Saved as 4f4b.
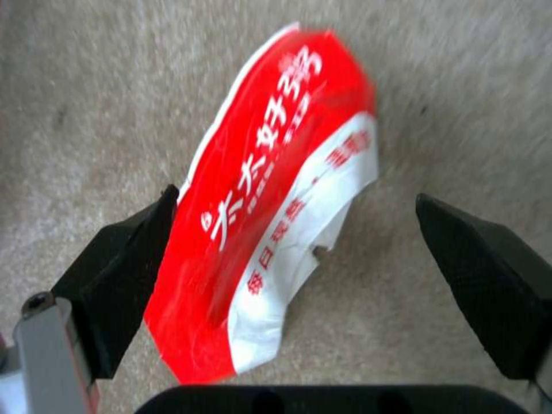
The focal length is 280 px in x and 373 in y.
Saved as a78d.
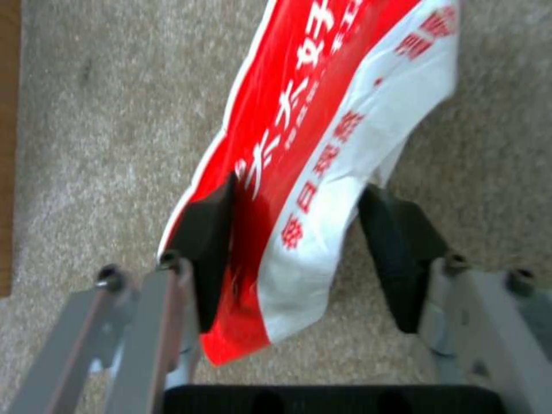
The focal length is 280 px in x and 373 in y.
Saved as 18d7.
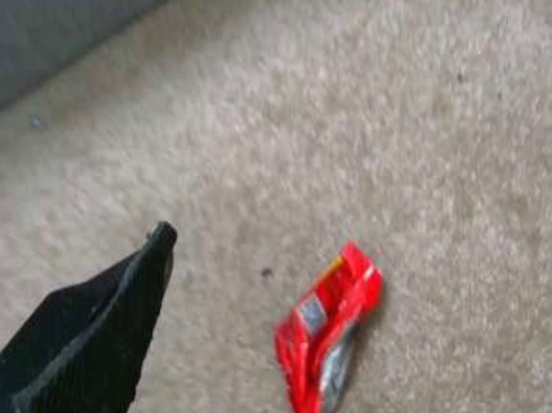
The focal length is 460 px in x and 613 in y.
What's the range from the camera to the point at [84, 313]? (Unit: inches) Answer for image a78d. 2.7 in
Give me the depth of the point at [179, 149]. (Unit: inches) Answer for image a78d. 6.4 in
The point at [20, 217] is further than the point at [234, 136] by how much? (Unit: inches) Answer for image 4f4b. 3.5 in
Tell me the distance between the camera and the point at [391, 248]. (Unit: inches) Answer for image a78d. 3.7 in
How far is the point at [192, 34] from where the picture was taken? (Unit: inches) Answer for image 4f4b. 7.7 in
